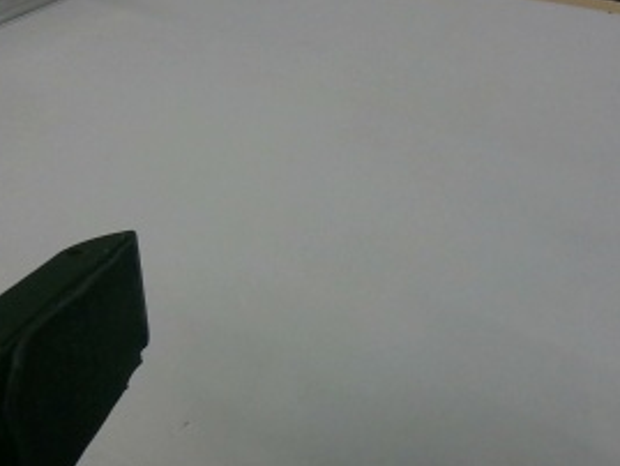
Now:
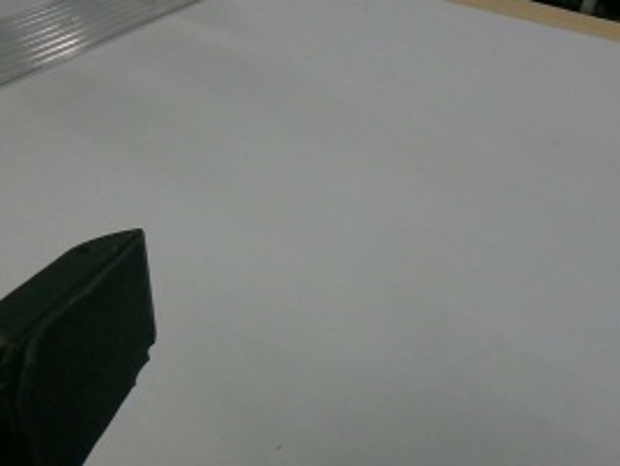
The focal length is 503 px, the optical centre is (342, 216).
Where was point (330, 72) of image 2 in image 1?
[244, 43]
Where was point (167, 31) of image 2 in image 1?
[70, 11]
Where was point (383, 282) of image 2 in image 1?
[298, 240]
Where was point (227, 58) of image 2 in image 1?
[135, 35]
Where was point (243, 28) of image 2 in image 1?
[152, 6]
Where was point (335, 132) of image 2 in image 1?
[249, 100]
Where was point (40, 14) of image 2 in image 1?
out of view
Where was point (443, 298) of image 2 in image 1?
[360, 250]
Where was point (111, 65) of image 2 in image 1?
[8, 48]
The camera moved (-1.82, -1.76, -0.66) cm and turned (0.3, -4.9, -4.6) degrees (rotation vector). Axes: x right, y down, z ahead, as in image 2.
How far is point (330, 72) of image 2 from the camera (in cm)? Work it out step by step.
Match in image 1: (244, 43)
Lens distortion: small
Corrected for the turn = (244, 43) rotated by (-0.3, 4.9, 4.6) degrees = (302, 42)
Disparity in y = 42 − 72 = -30 px
Pixels from centre = 42 − 216 = -174 px
Depth = (focal length × move down − pixels from centre × move ahead) ÷ disparity = (503 × (-1.76) − (-174) × (-0.66)) ÷ (-30) = (-885.28 − 114.84) ÷ (-30) = -1000.12 ÷ (-30) = 33.3 cm
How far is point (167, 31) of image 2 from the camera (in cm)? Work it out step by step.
Match in image 1: (70, 11)
Lens distortion: small
Corrected for the turn = (70, 11) rotated by (-0.3, 4.9, 4.6) degrees = (140, 3)
Disparity in y = 3 − 31 = -28 px
Pixels from centre = 3 − 216 = -213 px
Depth = (focal length × move down − pixels from centre × move ahead) ÷ disparity = (503 × (-1.76) − (-213) × (-0.66)) ÷ (-28) = (-885.28 − 140.58) ÷ (-28) = -1025.86 ÷ (-28) = 36.6 cm
